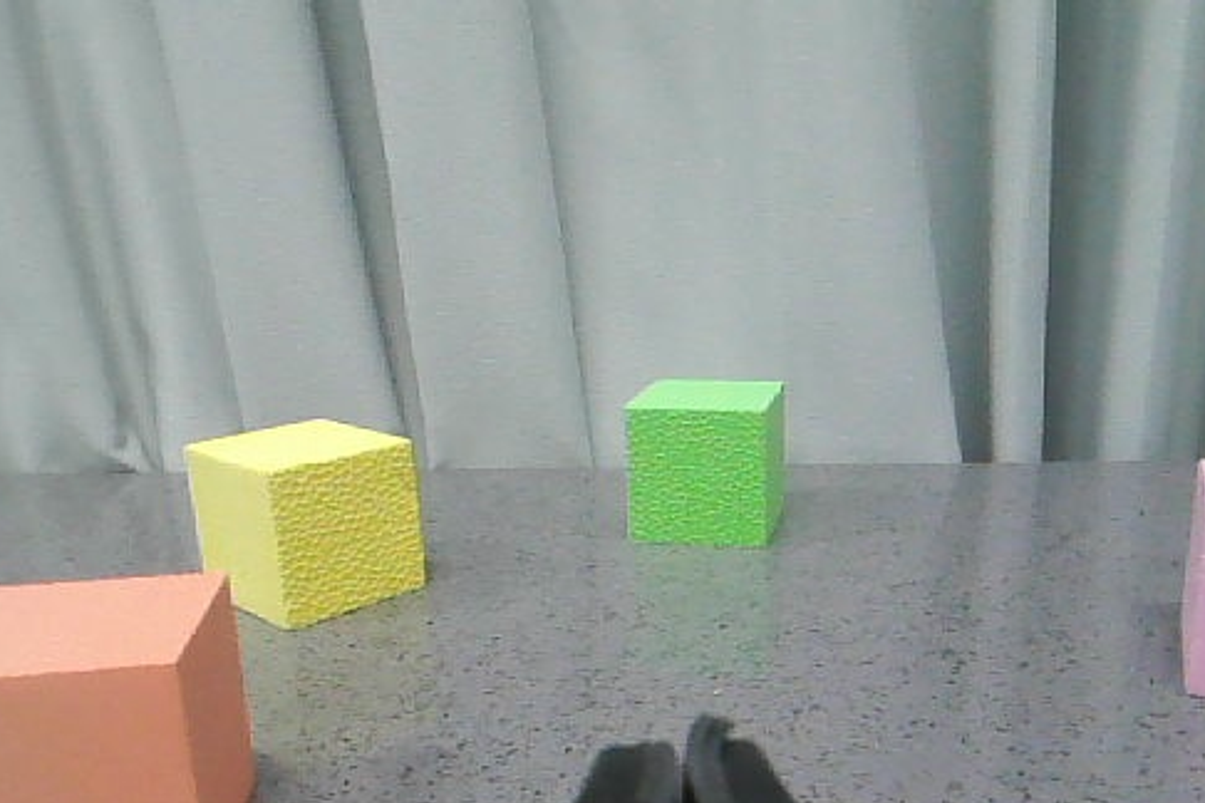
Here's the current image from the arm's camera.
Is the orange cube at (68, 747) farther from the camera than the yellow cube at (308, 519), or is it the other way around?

the yellow cube

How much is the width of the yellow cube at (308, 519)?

8.6 cm

